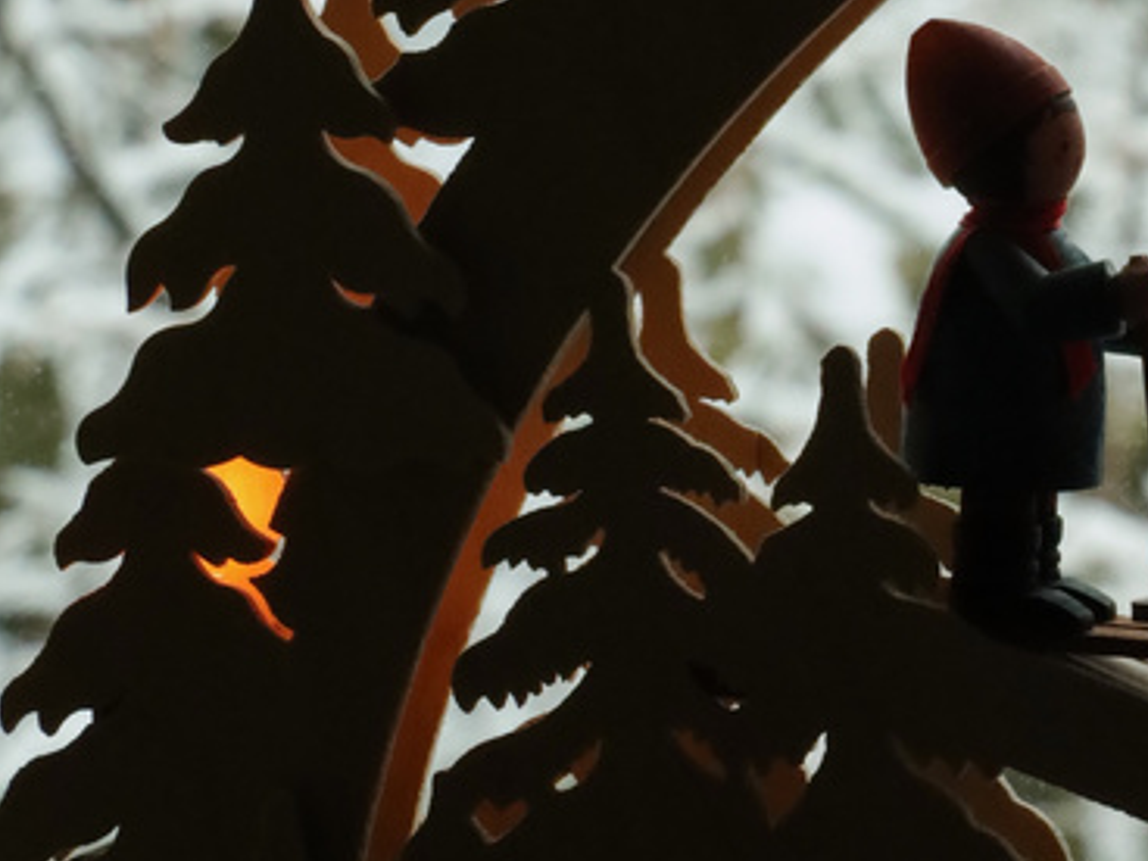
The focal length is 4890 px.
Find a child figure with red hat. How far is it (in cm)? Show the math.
Pixel: (1015, 325)
Endpoints: (1002, 38), (1037, 644)
Size in the image = √((1037 - 1002)² + (644 - 38)²) = 607 px
True size ≈ 6.1 cm
Distance = focal length · true size / size in the image = 4890 · 6.1 / 607 = 49.1 cm
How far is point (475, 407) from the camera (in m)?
0.488
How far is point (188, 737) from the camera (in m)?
0.491
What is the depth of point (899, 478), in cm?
48.4
